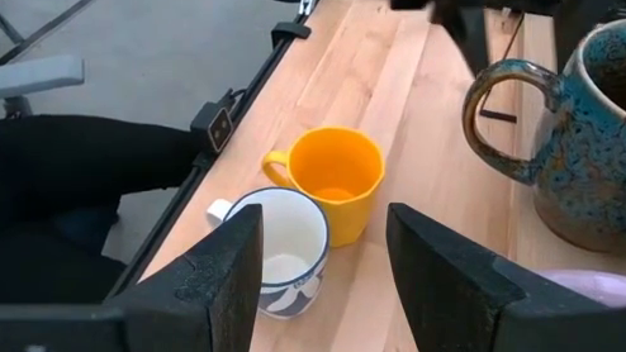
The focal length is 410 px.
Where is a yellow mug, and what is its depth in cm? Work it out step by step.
Location: (332, 160)
Edges: (300, 137), (370, 214)
Apparent span = √((370 - 300)² + (214 - 137)²) = 104 px
Actual span ≈ 9.8 cm
Distance = focal length · actual span / apparent span = 410 · 9.8 / 104 = 38.6 cm
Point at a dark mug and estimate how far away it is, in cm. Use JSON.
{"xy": [593, 128], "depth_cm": 25.6}
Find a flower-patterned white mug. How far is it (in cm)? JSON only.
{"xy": [295, 220], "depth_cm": 32.8}
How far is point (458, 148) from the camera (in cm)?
49.8
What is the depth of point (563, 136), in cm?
28.3
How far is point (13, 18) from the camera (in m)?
2.378
